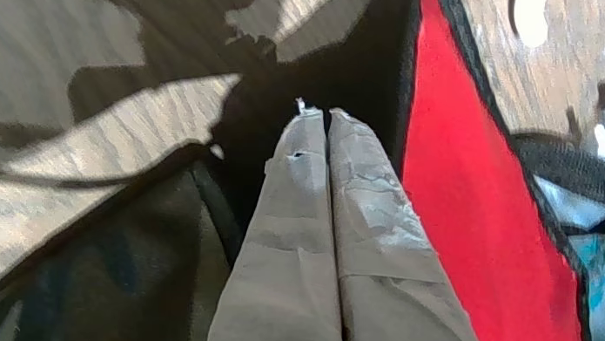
(1) How far would I have to move to get from the point at [125, 63] to the point at [592, 103] in a straight line? [centimeters] A rough figure will do.
Solution: 27
(2) depth from camera for the point at [125, 0]
[centimeters] A rough figure will do.
Solution: 21
(3) Can you tell if the point at [125, 63] is closer to the camera than the point at [592, 103]? Reply YES or NO.
Solution: YES
(4) I want to know how far the point at [235, 56] is from the camera. [centimeters] A rough figure will do.
Solution: 24
(5) Is the point at [137, 22] less than 33 centimetres from the camera? Reply YES or NO.
Solution: YES
(6) How far back from the lens is the point at [70, 242]? [centimeters] A rough figure will do.
Solution: 25
(7) Distance from the point at [184, 38] to the point at [235, 56]? [centimeters] A rough figure will do.
Solution: 2
(8) Say how far the point at [125, 0] is from the point at [137, 22]. [centimeters] A rough figure will do.
Solution: 1
